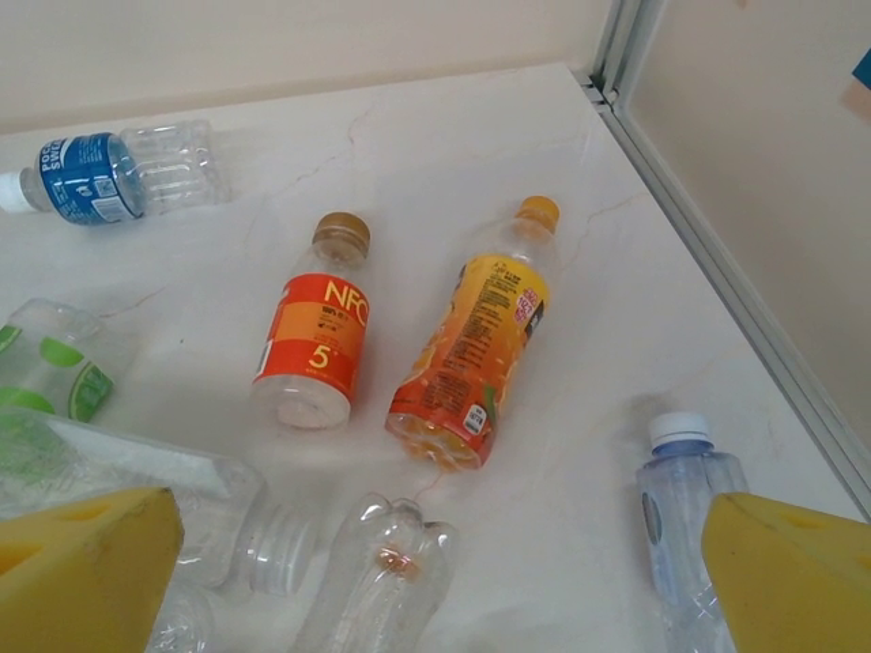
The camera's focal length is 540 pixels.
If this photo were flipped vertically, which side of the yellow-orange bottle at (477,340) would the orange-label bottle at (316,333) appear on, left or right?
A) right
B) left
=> B
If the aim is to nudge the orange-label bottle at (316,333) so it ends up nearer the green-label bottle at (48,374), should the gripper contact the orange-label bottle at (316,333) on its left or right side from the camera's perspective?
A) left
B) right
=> B
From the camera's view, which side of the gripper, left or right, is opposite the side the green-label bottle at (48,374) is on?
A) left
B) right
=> B
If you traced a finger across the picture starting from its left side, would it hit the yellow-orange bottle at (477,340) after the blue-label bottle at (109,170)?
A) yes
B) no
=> A
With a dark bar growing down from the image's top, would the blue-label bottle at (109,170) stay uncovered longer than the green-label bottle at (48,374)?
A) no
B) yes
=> A
